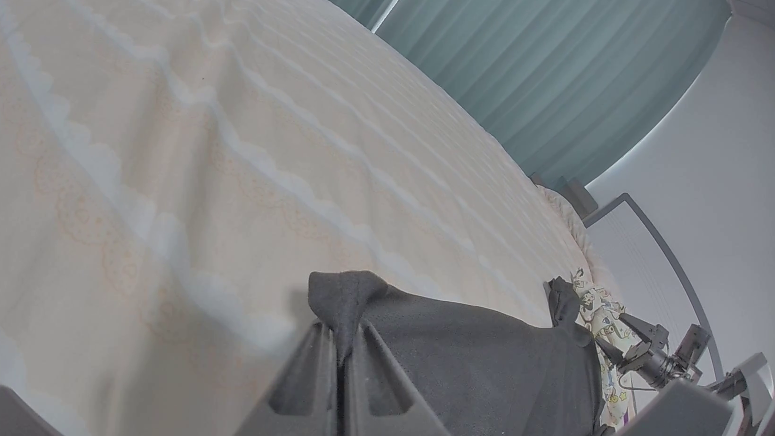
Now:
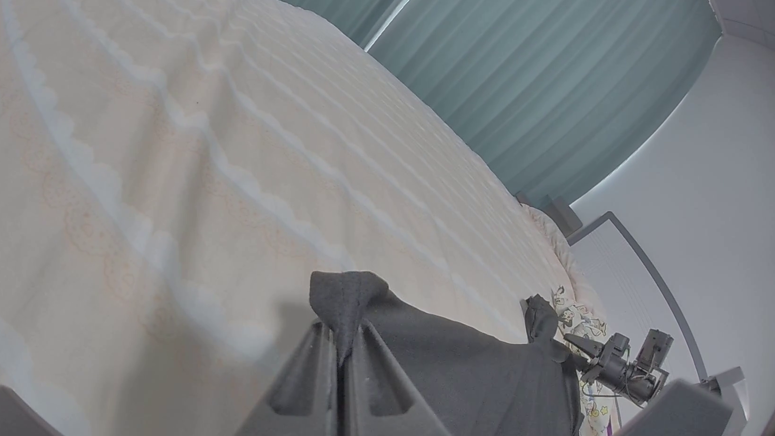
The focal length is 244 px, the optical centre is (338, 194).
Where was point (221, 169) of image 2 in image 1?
[232, 146]
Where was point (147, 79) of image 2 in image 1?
[148, 58]
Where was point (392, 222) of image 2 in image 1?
[415, 201]
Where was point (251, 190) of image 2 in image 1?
[266, 168]
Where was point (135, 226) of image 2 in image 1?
[137, 209]
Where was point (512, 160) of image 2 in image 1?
[525, 141]
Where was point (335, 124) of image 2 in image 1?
[350, 101]
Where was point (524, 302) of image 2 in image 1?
[547, 285]
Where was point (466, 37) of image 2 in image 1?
[475, 16]
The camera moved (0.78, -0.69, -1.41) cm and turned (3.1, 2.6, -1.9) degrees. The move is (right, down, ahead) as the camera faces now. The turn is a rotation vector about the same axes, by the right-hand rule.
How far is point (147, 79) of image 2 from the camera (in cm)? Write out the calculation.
In image 1: (148, 58)
Lens distortion: too large to triangulate
Depth: about 14.4 cm
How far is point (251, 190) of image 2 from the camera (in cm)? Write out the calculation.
In image 1: (266, 168)
Lens distortion: small
With the camera's turn undone = (266, 168) rotated by (-3.1, -2.6, 1.9) degrees = (255, 178)
Parallax in y = 178 - 190 = -12 px
Pixels from centre = 178 - 194 = -16 px
Depth = (focal length * move down - pixels from centre * move ahead) / parallax = (244 * (-0.69) - (-16) * (-1.41)) / (-12) = (-168.36 - 22.56) / (-12) = -190.92 / (-12) = 15.9 cm
